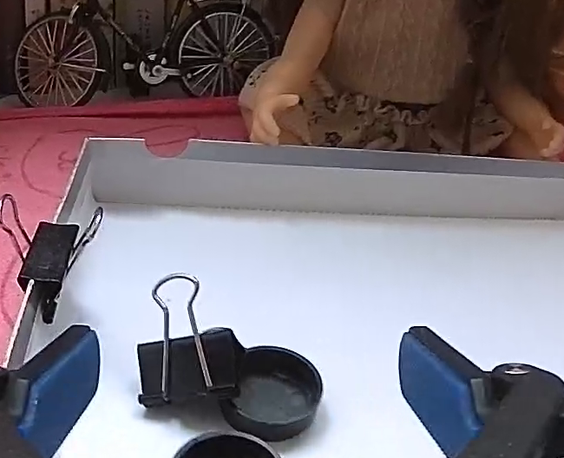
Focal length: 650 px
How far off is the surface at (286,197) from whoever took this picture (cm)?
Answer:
Roughly 31.3 centimetres from the viewpoint.
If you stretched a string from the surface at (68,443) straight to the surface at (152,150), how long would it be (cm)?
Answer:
Looks like 15.2 centimetres.
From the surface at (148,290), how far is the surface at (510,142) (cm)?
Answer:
My estimate is 22.5 centimetres.
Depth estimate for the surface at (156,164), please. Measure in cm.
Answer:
Somewhere near 29.6 centimetres.
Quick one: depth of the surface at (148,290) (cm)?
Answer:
Approximately 25.6 centimetres.
